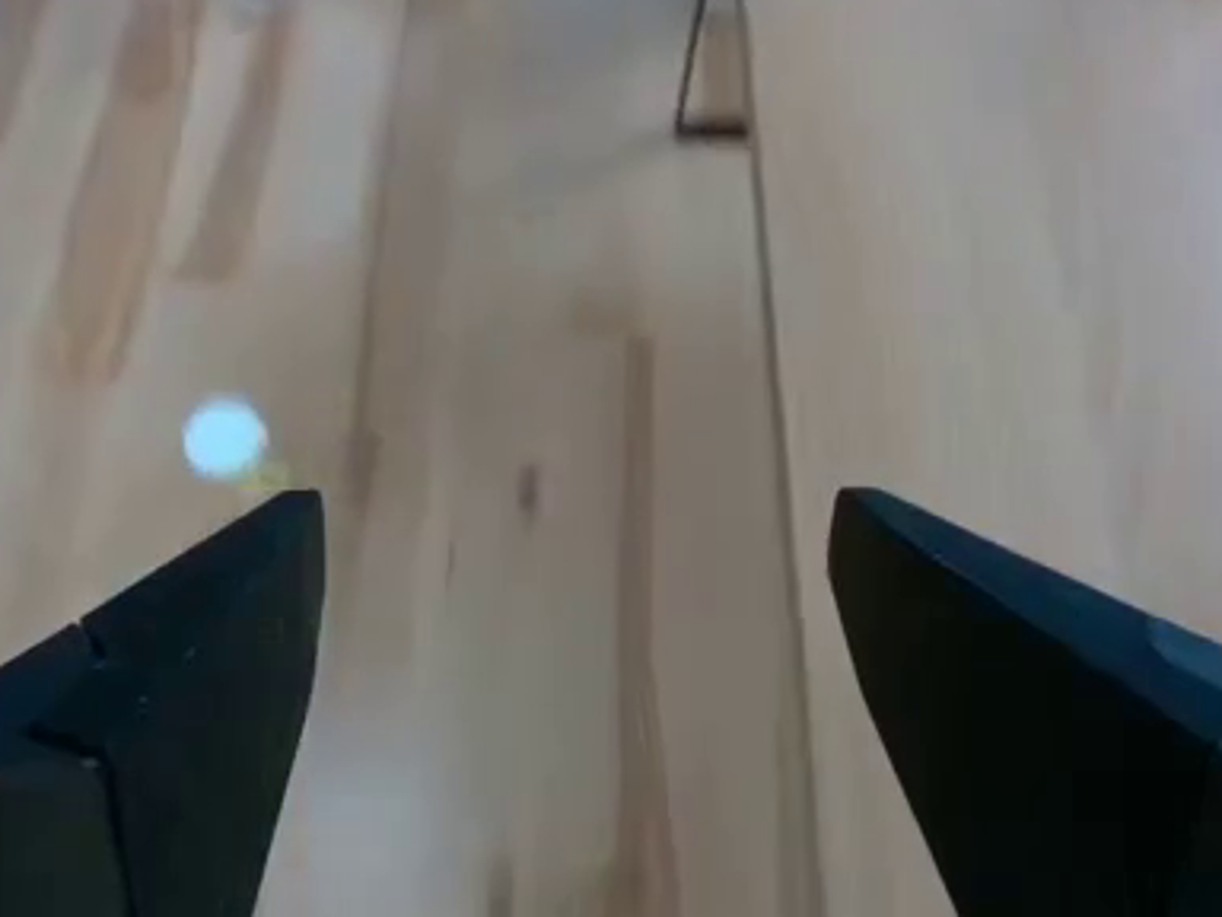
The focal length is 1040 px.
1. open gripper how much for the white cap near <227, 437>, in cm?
approximately 3.2 cm
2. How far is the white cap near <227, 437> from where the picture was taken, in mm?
approximately 414 mm
